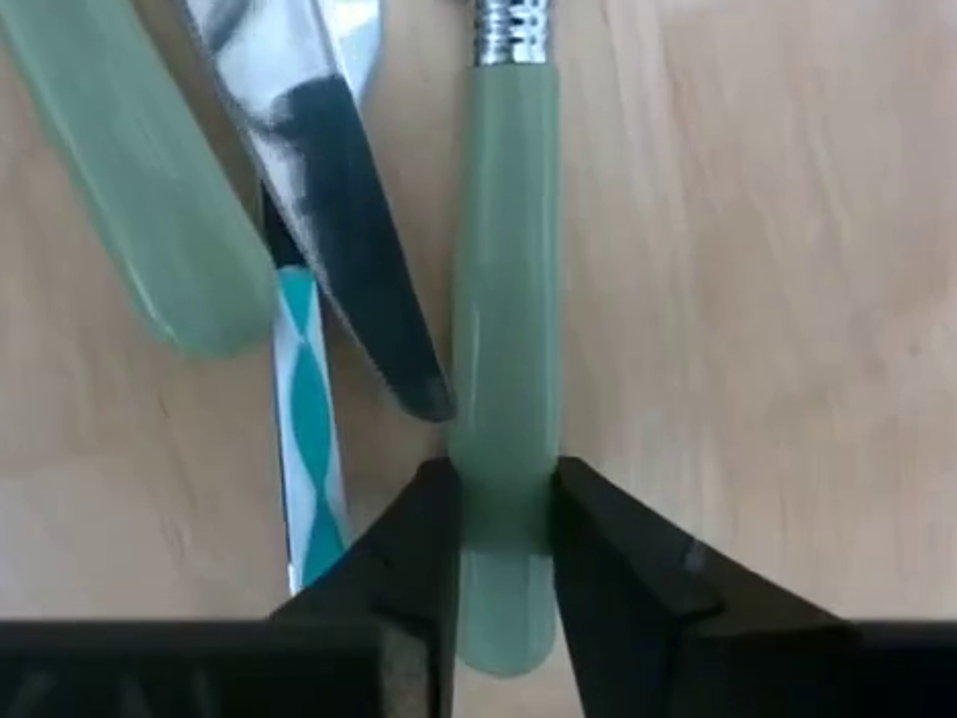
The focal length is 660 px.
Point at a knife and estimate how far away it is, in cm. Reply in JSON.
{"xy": [262, 39], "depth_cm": 6.9}
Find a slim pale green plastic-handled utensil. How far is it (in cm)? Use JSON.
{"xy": [176, 231], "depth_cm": 7.2}
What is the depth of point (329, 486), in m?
0.082
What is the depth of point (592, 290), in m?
0.083
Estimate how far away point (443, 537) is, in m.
0.076
